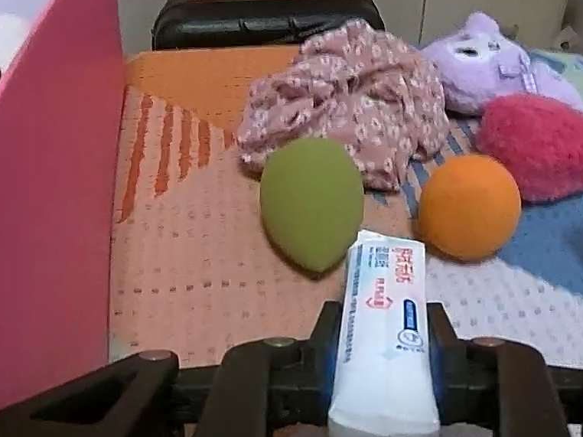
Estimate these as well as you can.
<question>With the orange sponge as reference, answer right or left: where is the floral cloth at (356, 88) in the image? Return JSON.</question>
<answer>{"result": "left"}</answer>
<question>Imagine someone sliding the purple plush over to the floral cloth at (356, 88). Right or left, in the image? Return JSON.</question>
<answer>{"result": "left"}</answer>
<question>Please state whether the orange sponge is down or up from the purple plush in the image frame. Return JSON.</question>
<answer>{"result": "down"}</answer>
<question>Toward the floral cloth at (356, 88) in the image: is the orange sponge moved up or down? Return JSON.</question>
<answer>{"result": "up"}</answer>
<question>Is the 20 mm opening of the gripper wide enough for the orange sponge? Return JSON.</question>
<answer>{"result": false}</answer>
